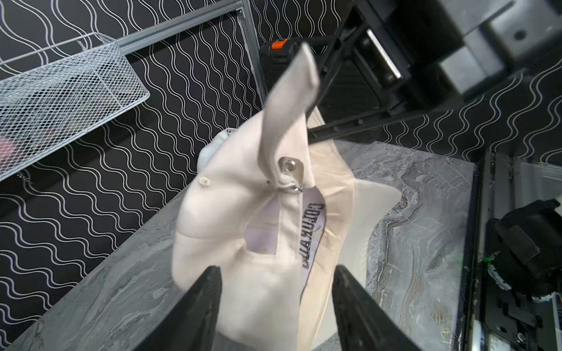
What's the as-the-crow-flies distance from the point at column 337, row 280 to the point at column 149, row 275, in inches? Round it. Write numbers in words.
Twenty-one inches.

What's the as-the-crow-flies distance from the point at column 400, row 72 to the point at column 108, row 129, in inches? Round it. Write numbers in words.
Twenty-four inches.

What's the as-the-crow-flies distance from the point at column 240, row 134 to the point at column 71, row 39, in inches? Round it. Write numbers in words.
Twenty-one inches.

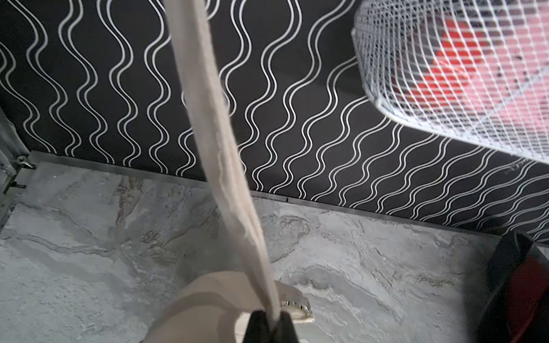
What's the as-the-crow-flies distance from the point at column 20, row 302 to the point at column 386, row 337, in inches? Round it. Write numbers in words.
Eighteen inches.

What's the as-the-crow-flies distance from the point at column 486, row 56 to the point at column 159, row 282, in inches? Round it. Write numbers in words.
Fifteen inches.

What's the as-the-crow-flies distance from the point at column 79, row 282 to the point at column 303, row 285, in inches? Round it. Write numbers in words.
Eleven inches.

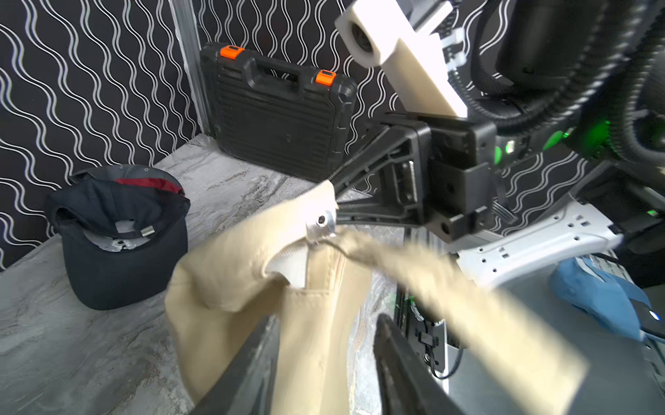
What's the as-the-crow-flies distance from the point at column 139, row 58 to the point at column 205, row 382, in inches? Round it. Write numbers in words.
Twenty-seven inches.

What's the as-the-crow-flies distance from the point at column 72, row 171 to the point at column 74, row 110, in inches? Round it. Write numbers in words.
Five inches.

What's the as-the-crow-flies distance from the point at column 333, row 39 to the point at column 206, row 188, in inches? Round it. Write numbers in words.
Eighteen inches.

